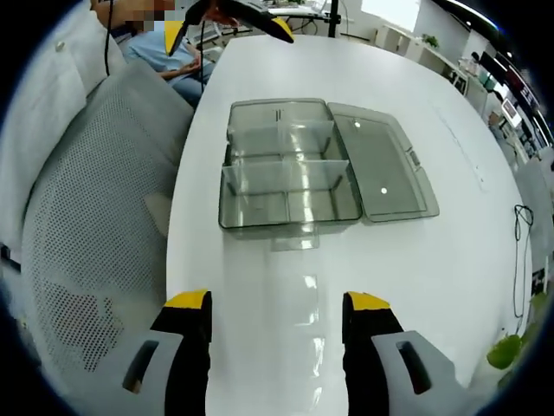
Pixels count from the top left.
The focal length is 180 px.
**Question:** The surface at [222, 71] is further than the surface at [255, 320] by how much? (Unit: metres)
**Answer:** 0.172 meters

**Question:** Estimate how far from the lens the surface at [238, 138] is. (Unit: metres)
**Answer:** 0.178 meters

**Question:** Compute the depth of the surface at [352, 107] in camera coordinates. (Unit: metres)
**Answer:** 0.201 meters

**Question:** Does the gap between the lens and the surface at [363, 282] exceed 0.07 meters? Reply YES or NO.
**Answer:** YES

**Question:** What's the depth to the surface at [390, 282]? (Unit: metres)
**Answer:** 0.154 meters

